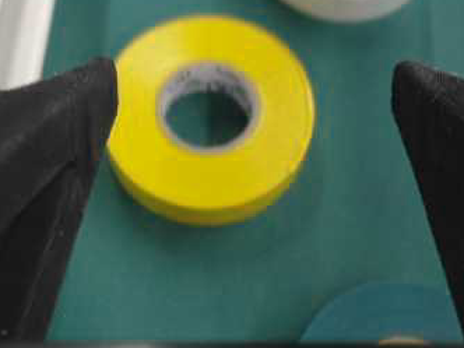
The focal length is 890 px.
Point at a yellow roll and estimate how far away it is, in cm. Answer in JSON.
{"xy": [273, 119], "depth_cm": 30.7}
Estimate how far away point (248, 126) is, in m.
0.325
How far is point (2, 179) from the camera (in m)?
0.110
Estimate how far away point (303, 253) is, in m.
0.303
